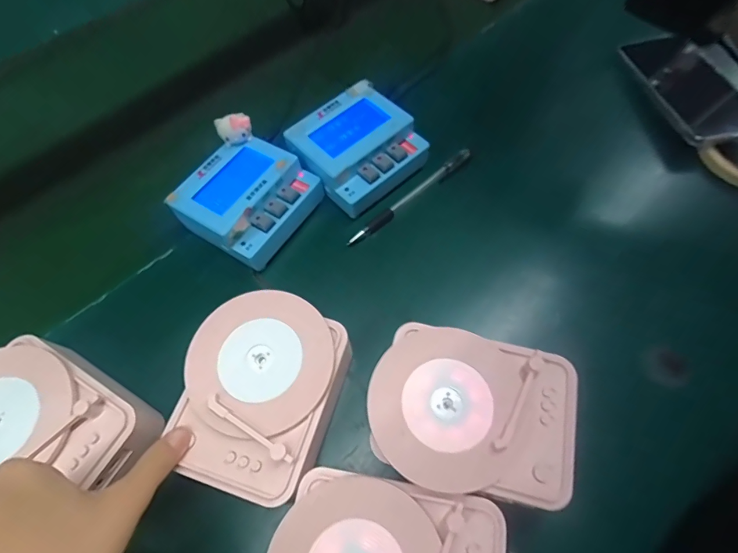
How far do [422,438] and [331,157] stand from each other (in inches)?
9.75

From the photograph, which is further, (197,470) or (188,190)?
(188,190)

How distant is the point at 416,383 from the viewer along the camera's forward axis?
0.889 feet

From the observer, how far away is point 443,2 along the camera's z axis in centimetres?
53.1

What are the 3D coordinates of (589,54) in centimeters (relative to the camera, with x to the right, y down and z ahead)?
(23.3, -23.4, 43.1)

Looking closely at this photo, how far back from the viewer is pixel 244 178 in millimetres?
367

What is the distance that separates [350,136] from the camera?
38.0cm

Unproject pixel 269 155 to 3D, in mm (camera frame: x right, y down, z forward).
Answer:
(-91, -111, 375)

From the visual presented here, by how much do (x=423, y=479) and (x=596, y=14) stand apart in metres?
0.42

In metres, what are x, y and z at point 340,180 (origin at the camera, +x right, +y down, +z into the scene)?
(-0.025, -0.086, 0.370)

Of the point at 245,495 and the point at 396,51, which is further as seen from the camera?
the point at 396,51

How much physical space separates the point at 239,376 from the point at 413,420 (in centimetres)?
12.1

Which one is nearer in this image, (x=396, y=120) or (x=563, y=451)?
(x=563, y=451)

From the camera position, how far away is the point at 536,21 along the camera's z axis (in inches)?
17.19

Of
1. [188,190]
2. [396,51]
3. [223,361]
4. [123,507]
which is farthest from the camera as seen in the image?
[396,51]

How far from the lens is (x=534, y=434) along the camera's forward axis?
0.858ft

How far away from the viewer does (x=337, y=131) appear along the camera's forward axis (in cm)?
38.5

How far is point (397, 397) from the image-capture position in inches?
10.55

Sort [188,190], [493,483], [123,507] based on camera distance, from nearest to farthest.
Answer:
[123,507]
[493,483]
[188,190]

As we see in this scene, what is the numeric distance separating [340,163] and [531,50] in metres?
0.30

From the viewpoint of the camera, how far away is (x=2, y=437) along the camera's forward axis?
0.27m

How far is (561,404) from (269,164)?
303 mm

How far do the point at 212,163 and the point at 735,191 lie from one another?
0.49 meters
